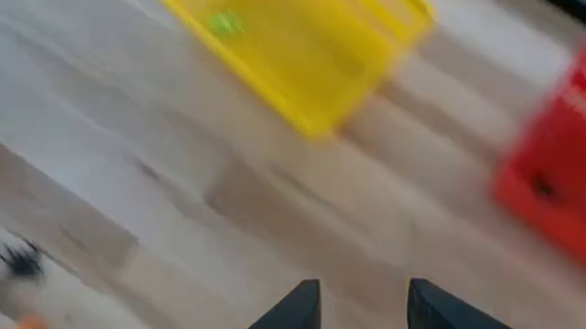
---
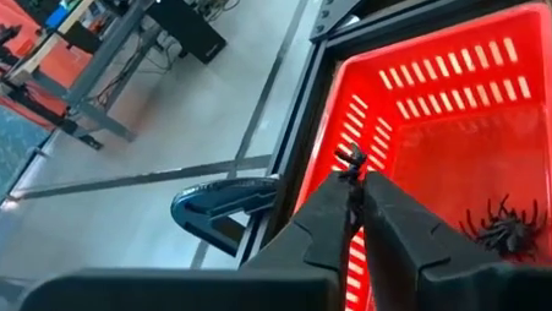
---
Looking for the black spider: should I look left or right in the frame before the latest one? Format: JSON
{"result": "left"}
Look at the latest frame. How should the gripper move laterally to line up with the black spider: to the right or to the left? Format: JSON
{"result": "right"}
